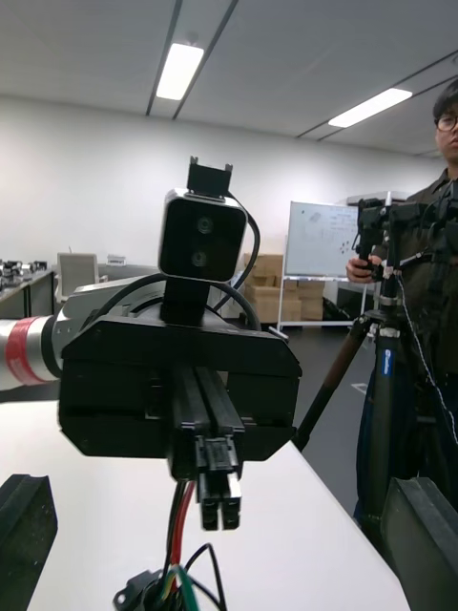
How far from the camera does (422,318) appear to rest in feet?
2.716

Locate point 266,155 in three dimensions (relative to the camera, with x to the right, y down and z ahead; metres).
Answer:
(0.601, -2.121, 5.239)

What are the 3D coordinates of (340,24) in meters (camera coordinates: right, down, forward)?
(0.888, -2.155, 2.829)

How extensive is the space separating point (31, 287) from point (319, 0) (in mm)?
3724

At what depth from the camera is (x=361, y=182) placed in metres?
5.691

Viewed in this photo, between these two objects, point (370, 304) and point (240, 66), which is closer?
point (240, 66)

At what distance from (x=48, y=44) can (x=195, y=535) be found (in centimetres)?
406.0

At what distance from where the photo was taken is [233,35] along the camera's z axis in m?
3.022

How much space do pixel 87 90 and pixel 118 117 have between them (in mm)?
596

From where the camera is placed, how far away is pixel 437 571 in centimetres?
7.4

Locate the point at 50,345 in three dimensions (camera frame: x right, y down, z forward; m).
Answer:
(-0.164, 0.036, 0.352)

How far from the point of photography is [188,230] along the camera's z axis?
180 millimetres

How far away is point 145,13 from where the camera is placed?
279.6 cm

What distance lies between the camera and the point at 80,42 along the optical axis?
3.203 m

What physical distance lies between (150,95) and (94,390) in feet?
15.718

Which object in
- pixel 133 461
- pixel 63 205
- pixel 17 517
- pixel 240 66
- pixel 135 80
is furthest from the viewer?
pixel 63 205

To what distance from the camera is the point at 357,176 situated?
5663 millimetres

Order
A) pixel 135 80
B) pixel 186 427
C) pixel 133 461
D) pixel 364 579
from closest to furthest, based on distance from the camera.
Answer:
pixel 186 427, pixel 364 579, pixel 133 461, pixel 135 80

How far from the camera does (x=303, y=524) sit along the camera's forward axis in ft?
2.029

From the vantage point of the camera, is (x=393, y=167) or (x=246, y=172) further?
(x=393, y=167)

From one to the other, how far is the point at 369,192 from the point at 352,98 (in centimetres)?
196.2

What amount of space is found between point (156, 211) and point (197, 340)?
5.000m

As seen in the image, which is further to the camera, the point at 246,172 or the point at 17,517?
the point at 246,172
